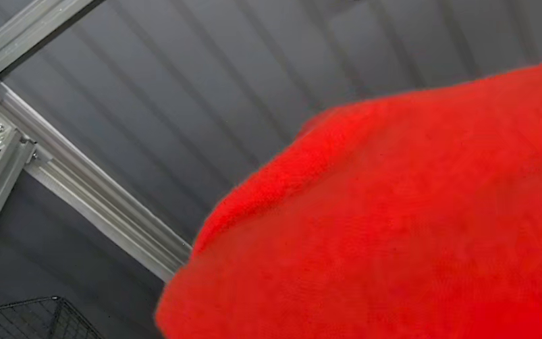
is the spot at (331, 76) closer than 9 inches to the camera
(a) Yes
(b) No
(b) No

What's the 3D distance the spot at (104, 275) to the spot at (325, 3)?
(a) 17.3 inches
(b) 29.7 inches
(a) 17.3 inches

Between the spot at (256, 28) and the spot at (104, 275), which is nearer the lens?
(a) the spot at (104, 275)
(b) the spot at (256, 28)
(b) the spot at (256, 28)

does the spot at (177, 227) exceed 69 inches in distance from the camera
(a) Yes
(b) No
(b) No

Guess how far the spot at (13, 168) is from the lens.
(a) 20.3 inches
(b) 38.6 inches
(a) 20.3 inches

How far do you reckon the spot at (177, 227) is from the spot at (331, 76)?
(a) 28.6 inches
(b) 127.9 inches
(c) 13.5 inches
(d) 60.4 inches
(c) 13.5 inches

At what distance from the camera does the spot at (325, 3) appear?
(a) 18.4 inches
(b) 12.5 inches
(a) 18.4 inches

Check whether the distance from the camera to the spot at (126, 15) is below 10 inches.
(a) Yes
(b) No
(b) No

